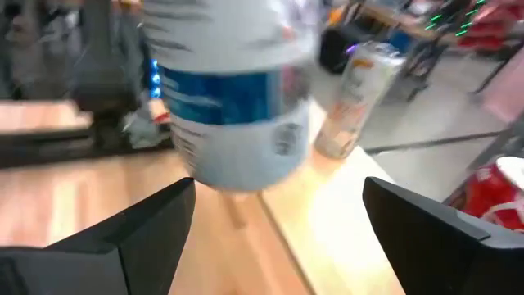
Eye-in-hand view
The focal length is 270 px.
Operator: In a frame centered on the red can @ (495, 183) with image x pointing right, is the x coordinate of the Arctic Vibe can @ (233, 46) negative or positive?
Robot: Negative
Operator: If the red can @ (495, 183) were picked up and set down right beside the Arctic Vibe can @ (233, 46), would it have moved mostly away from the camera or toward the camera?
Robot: Toward the camera
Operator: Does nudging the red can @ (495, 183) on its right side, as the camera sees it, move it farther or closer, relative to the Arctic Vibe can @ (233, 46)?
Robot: Closer
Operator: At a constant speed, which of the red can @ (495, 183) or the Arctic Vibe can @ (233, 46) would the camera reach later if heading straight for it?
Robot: The red can
